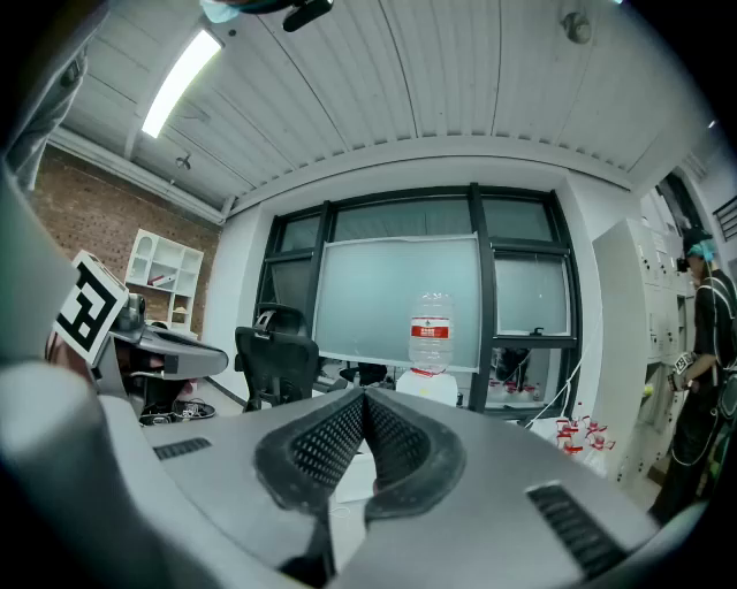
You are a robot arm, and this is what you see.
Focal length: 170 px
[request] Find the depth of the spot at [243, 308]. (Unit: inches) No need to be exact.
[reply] 72
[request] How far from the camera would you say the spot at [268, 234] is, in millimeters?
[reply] 2087
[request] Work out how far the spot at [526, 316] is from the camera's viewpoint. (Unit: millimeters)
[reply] 1139
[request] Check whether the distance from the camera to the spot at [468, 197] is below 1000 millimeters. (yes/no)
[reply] no
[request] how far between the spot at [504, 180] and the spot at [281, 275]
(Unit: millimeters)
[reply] 2704
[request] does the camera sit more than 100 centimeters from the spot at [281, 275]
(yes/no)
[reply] yes
